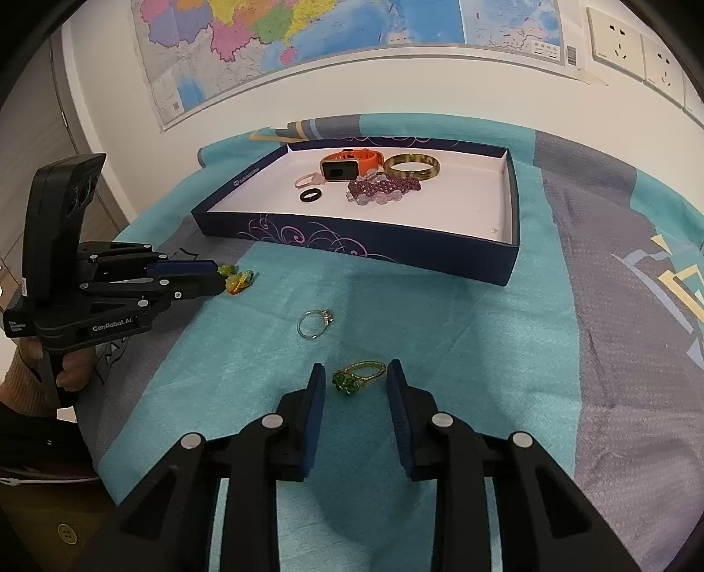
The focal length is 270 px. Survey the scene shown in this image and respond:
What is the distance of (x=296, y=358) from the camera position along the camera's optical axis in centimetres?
14.3

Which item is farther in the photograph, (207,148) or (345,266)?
(207,148)

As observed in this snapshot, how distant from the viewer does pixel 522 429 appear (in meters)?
0.095

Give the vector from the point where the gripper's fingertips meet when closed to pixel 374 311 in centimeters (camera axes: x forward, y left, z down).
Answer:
(2.6, -1.1, -3.3)

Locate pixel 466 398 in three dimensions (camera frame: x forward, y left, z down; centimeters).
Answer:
(11.2, -5.2, 4.4)

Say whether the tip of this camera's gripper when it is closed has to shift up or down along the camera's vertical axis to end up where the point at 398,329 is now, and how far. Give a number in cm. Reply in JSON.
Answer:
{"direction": "up", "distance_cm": 2.3}

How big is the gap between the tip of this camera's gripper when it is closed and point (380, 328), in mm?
32

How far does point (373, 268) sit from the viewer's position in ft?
0.581

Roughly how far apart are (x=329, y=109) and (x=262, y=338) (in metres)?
0.394

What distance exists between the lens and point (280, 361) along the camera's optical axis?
5.64 inches

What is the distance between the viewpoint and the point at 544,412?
9.6 centimetres

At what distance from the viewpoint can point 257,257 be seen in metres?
0.211

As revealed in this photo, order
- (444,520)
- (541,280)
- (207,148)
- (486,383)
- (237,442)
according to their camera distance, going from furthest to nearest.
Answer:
1. (207,148)
2. (541,280)
3. (486,383)
4. (237,442)
5. (444,520)

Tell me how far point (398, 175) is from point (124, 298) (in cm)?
25.5

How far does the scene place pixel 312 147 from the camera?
0.326 m

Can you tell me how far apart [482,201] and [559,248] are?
8.2cm

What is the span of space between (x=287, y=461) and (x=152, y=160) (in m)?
1.045

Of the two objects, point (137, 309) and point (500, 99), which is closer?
point (137, 309)

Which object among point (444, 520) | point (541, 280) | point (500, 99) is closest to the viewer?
point (444, 520)

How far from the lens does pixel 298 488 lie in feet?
0.321

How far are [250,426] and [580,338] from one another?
16.8cm

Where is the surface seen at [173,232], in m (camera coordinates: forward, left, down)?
(0.290, 0.238, -0.095)

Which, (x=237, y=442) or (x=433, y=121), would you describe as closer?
(x=237, y=442)

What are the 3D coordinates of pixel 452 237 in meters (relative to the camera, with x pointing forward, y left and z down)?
(0.140, -0.055, -0.037)

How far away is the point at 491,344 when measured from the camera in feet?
0.415

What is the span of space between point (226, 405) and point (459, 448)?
0.398 feet

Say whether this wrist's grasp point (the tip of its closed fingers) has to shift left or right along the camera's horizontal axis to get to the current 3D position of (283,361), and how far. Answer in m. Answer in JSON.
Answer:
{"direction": "left", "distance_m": 0.040}
